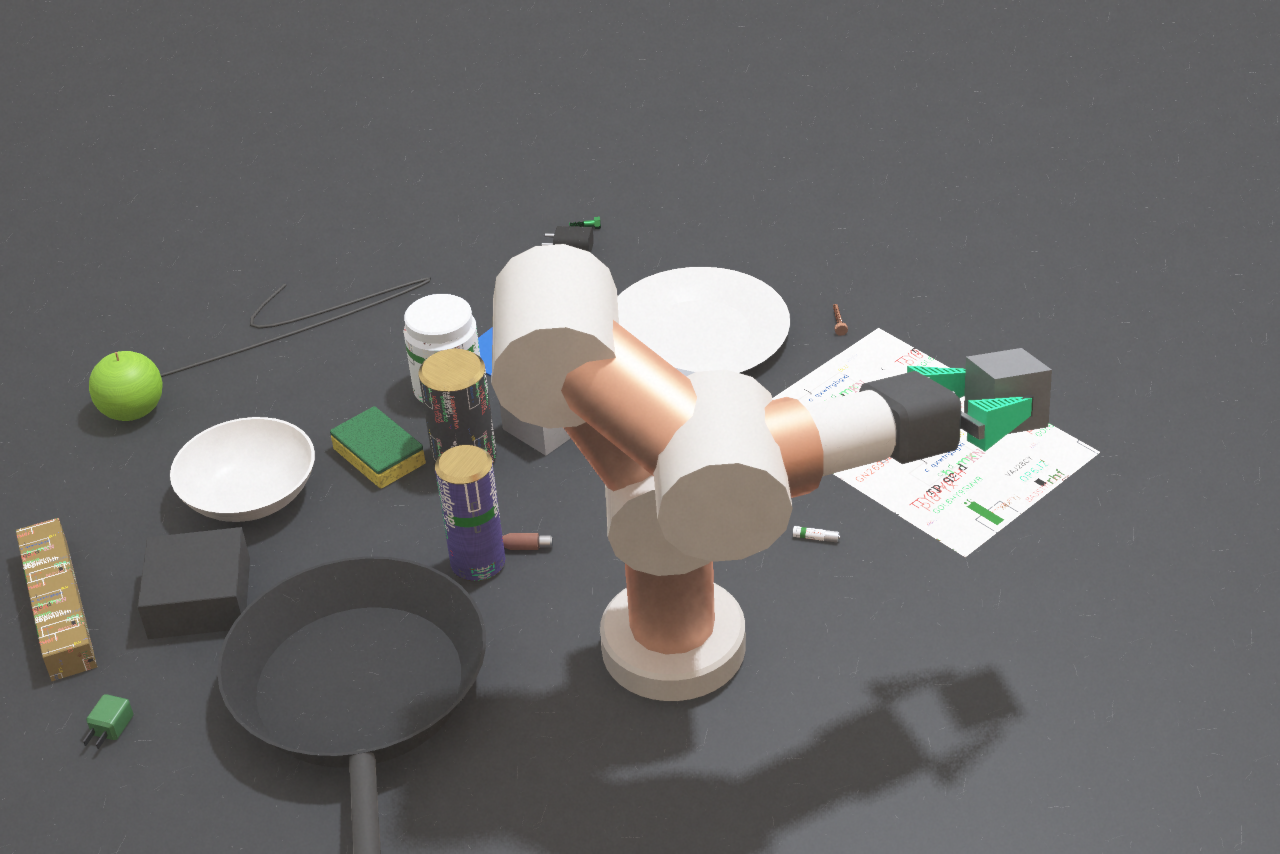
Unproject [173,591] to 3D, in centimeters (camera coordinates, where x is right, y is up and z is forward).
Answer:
(-43.3, -15.3, 175.9)

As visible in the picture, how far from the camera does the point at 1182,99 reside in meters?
2.406

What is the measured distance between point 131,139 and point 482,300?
614mm

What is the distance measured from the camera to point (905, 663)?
170.6 cm

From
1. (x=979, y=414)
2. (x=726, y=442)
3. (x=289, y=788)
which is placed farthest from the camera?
(x=289, y=788)

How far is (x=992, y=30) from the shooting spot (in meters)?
2.563

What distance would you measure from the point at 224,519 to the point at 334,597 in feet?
0.516

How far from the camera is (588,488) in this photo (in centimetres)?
190.5

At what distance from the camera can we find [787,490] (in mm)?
1397

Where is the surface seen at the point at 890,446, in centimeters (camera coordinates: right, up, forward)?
(19.6, -1.5, 147.9)

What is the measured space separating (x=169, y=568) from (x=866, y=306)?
814mm

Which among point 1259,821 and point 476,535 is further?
point 476,535

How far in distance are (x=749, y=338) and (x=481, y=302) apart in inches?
12.37

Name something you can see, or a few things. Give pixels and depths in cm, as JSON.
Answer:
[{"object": "bowl", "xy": [243, 468], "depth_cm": 194.7}, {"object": "charger", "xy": [108, 719], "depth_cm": 167.3}]

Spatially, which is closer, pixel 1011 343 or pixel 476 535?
pixel 476 535

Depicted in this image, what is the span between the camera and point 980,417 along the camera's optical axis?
4.873 ft

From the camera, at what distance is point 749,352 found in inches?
80.40

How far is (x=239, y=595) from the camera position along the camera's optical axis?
1.768 meters
